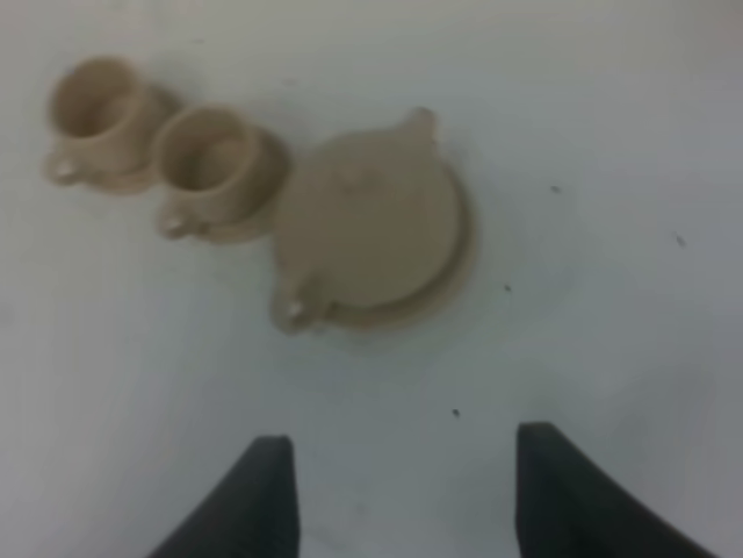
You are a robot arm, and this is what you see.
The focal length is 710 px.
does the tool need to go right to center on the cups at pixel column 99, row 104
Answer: No
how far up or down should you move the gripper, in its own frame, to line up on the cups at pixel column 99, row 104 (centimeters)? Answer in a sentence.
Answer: The TCP, moving up or down in the tool frame to center on the cups at pixel column 99, row 104, needs to go 0.9 centimetres up.
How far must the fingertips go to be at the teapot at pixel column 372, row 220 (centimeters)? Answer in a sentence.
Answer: Right now, the teapot at pixel column 372, row 220 is 20.9 centimetres from the gripper tips.
